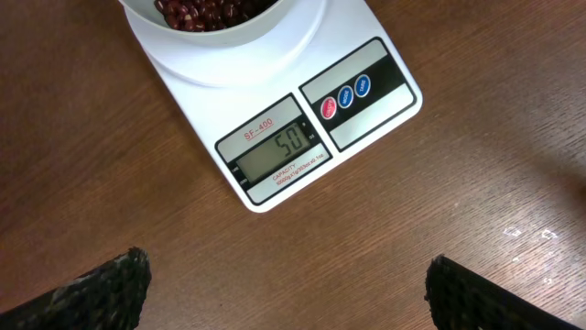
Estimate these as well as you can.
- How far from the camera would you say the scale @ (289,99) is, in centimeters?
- It's roughly 21.1 cm from the lens.
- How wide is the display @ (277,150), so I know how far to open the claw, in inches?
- Around 0.8 in, I'd say.
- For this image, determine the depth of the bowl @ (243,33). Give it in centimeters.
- That's 16.5 cm.
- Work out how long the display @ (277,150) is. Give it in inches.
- Around 2.0 in, longest side.
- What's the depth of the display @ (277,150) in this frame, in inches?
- About 8.4 in from the camera.
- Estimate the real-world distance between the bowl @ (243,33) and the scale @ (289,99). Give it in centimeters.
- Around 5.9 cm, point to point.
